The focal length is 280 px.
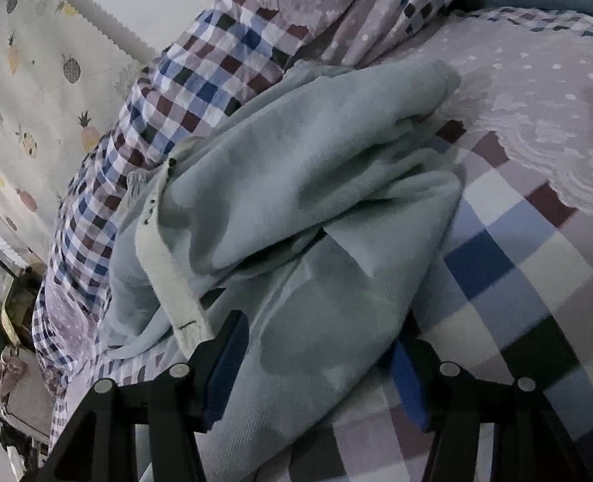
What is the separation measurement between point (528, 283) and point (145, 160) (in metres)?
0.44

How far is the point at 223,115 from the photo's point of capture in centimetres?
32.6

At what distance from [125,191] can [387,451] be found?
0.46m

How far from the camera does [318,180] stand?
12.7cm

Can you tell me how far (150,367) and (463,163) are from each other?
0.31 metres

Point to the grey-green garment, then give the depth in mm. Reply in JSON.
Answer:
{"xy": [301, 210], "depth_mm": 131}

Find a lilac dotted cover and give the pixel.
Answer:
(567, 111)

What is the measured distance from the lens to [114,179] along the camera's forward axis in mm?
365

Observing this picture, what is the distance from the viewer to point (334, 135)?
0.12 m

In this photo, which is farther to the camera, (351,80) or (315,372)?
(351,80)

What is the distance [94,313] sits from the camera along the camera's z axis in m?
0.47

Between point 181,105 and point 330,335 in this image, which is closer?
point 330,335

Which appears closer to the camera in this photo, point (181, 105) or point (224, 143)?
point (224, 143)

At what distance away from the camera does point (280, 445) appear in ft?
0.32

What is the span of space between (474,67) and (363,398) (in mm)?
274

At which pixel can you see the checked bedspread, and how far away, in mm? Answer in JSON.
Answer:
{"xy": [522, 274], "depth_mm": 81}

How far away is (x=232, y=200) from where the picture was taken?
14.6 centimetres

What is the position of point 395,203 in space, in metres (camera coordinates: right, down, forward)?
(0.048, -0.018, 0.128)

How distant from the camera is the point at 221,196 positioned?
145 mm

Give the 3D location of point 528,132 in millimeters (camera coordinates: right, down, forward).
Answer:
(131, -63, 109)
